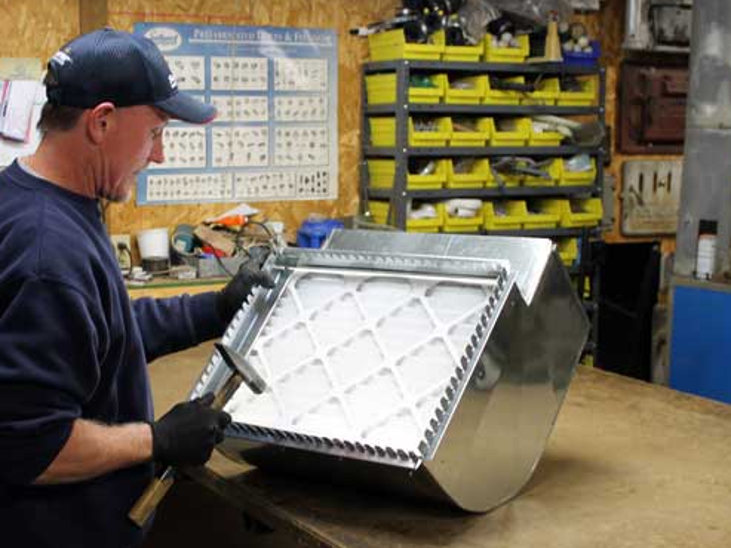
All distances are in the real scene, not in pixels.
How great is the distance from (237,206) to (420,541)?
2498 mm

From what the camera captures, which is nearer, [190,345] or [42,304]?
[42,304]

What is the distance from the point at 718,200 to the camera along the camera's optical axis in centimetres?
376

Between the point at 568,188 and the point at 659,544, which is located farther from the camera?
the point at 568,188

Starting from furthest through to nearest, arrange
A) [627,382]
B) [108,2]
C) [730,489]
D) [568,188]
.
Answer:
1. [568,188]
2. [108,2]
3. [627,382]
4. [730,489]

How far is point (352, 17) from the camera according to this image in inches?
162

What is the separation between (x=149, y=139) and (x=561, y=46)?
2910mm

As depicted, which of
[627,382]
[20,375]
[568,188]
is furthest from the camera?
[568,188]

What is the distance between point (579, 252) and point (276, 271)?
2634 millimetres

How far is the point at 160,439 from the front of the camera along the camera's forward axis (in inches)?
62.2

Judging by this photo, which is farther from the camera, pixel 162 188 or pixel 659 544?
pixel 162 188

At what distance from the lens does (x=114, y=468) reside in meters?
1.56

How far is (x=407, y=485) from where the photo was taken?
1626 mm

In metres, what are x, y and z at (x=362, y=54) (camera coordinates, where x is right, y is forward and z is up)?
(-0.01, 4.15, 0.81)

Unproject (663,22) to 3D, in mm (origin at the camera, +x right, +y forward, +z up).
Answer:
(1222, 4689, 1032)

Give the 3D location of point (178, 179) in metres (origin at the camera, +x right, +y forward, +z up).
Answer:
(-0.64, 3.83, 0.32)

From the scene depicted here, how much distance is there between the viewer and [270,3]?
395cm

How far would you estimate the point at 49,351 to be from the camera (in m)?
1.44

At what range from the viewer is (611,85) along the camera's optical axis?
4757 mm

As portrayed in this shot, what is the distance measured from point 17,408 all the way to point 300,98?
2.73 meters

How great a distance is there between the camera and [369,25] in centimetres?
410

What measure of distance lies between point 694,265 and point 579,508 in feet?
7.28

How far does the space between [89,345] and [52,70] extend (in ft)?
1.36
